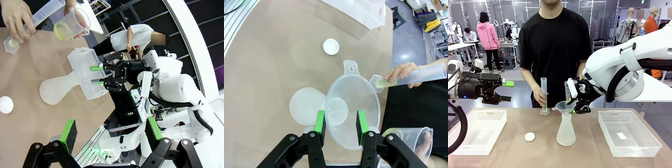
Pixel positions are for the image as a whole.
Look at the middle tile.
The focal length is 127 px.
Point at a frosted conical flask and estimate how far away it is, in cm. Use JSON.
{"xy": [306, 106], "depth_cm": 34.3}
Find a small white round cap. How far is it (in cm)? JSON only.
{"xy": [331, 46], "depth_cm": 39.3}
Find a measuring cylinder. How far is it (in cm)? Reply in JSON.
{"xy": [420, 75], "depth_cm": 29.5}
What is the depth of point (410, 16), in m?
2.770
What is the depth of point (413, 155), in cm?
7.5
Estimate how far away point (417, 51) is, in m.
2.588
